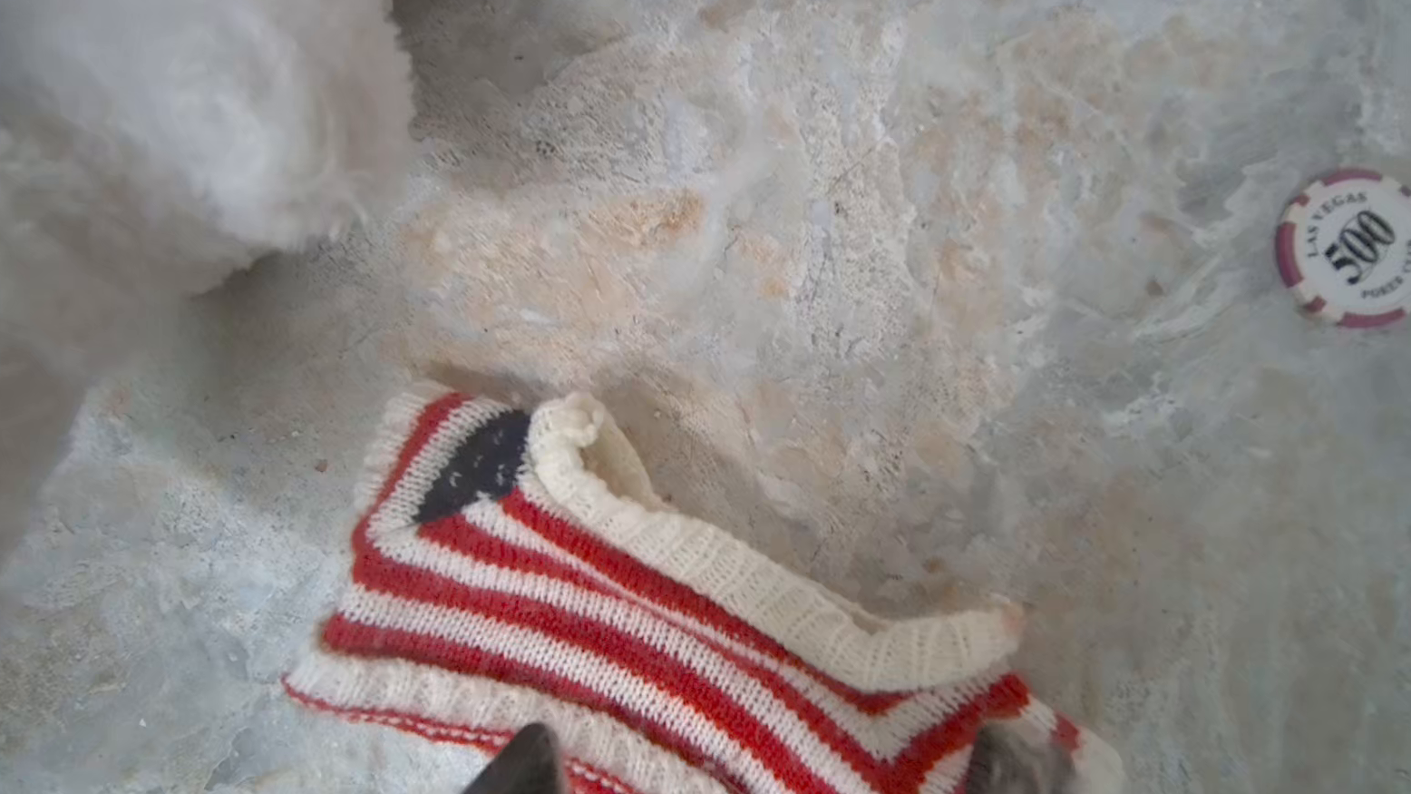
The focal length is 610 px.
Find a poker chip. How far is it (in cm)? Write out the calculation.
Pixel: (1356, 239)
Opposite edges: (1330, 321), (1388, 177)
Size in the image = √((1388 - 1330)² + (321 - 177)²) = 155 px
True size ≈ 4.1 cm
Distance from the camera = focal length · true size / size in the image = 610 · 4.1 / 155 = 16.1 cm
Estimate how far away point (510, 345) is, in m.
0.178
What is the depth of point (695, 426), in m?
0.173
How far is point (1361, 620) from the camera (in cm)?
15.8
